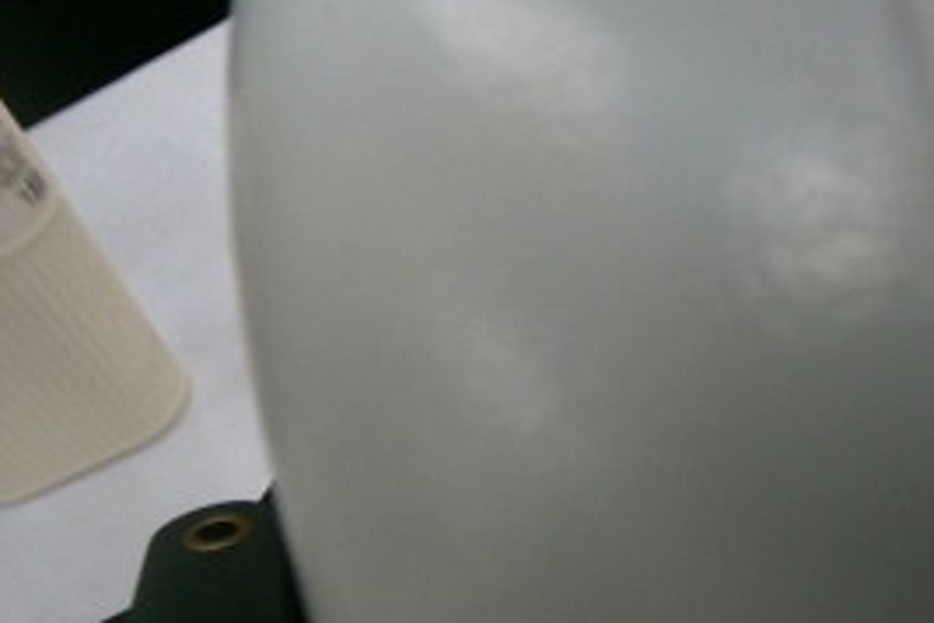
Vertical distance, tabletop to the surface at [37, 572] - 0.000 m
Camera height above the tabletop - 0.277 m
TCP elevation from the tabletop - 0.185 m
